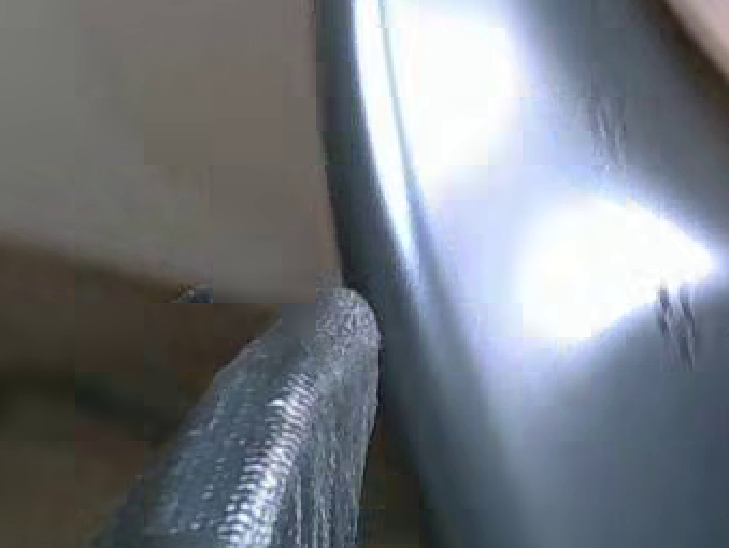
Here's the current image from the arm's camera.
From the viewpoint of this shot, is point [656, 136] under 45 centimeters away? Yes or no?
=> Yes.
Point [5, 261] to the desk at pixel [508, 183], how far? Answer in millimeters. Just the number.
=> 749
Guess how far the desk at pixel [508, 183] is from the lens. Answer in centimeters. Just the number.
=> 17.5
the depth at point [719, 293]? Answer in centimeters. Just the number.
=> 19.8
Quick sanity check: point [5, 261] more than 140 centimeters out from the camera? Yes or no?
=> No.
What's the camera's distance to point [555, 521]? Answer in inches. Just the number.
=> 5.1
